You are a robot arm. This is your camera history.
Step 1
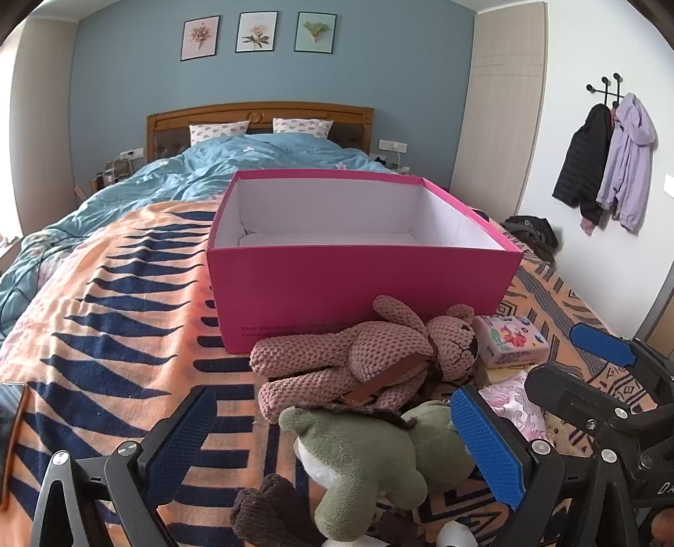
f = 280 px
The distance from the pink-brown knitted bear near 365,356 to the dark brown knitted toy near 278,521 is 12.9 centimeters.
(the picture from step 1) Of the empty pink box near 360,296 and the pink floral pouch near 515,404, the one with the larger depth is the empty pink box.
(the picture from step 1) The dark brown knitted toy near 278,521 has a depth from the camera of 10.1 centimeters.
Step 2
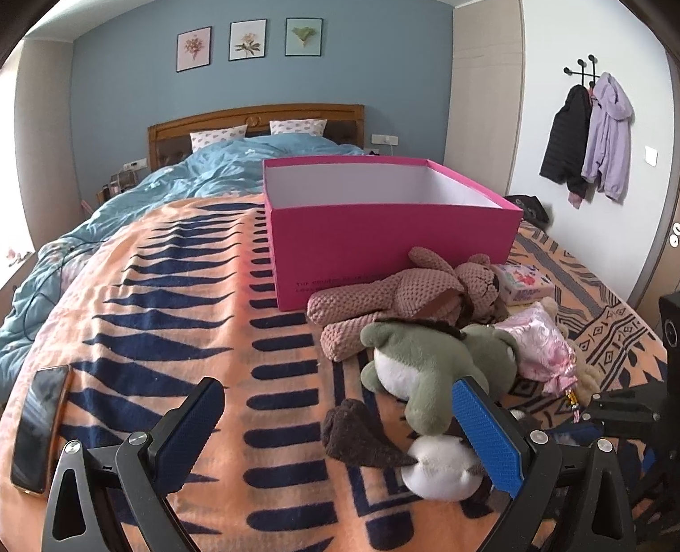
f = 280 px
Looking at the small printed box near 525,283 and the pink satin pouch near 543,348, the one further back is the small printed box.
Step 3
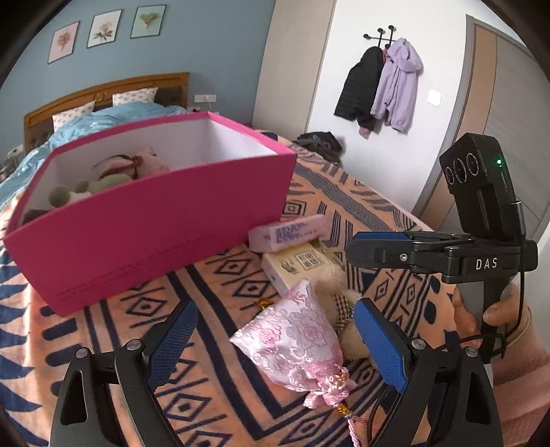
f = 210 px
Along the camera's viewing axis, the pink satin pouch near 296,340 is 13.1 centimeters out.
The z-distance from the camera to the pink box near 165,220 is 15.6 centimeters.
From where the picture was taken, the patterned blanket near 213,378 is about 13.3 centimeters away.
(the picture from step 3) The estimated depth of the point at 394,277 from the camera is 25.0 centimeters.
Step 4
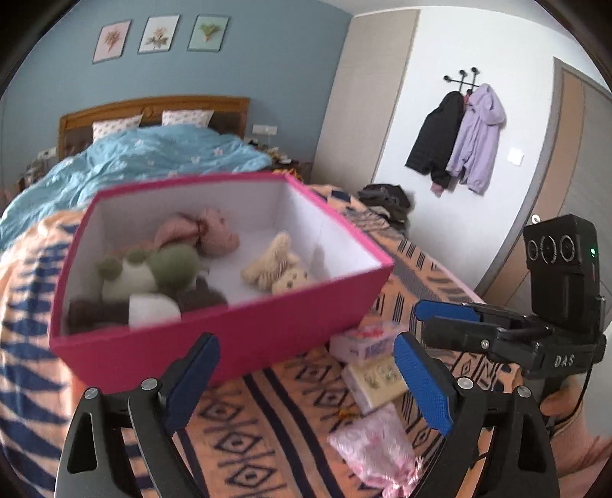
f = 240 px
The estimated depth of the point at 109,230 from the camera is 24.1 centimeters.
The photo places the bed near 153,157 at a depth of 96.8 centimeters.
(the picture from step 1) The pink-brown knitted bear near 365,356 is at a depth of 20.0 centimeters.
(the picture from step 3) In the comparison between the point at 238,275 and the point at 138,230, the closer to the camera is the point at 138,230.
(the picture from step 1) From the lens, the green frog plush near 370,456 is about 11.2 centimeters away.
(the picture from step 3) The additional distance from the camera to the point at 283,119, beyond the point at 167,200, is 176.0 centimeters.
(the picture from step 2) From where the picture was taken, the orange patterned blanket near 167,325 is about 23.6 centimeters away.
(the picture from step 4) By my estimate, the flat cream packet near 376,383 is 20.3 centimeters from the camera.
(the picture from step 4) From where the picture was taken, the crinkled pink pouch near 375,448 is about 14.3 centimeters away.
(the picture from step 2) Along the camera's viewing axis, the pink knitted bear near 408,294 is 23.5 centimeters out.
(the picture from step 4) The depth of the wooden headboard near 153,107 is 125.4 centimeters.
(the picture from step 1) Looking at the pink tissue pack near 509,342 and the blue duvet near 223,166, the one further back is the blue duvet.
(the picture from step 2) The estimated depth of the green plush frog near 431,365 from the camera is 14.1 centimeters.
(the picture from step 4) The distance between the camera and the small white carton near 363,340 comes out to 21.3 centimeters.
